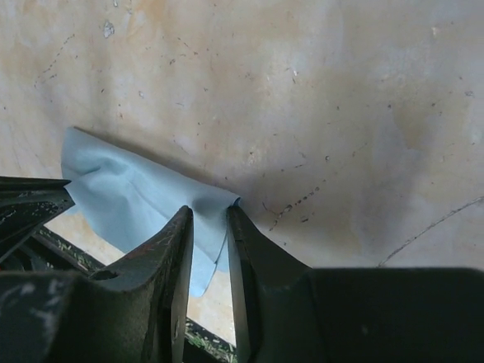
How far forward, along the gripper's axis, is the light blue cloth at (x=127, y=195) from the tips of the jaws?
3.2 cm
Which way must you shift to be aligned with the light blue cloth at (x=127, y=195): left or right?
left
